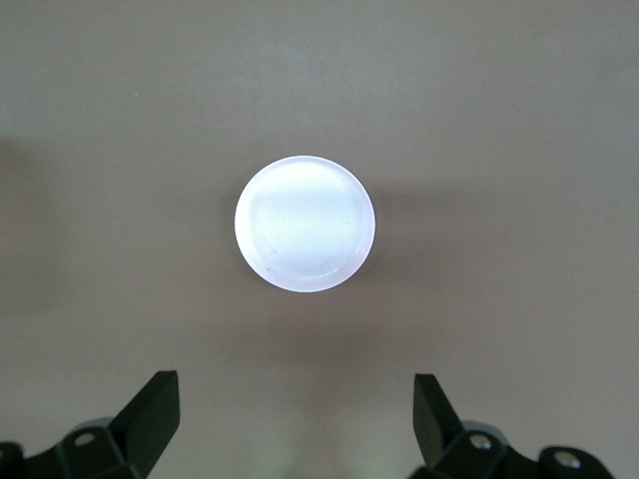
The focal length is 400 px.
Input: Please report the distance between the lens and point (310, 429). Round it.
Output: about 64 cm
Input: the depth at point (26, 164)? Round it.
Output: about 54 cm
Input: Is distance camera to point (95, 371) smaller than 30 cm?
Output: no
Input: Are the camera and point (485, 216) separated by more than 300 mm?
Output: yes
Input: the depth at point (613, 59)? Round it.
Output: about 49 cm
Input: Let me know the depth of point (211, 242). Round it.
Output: about 56 cm
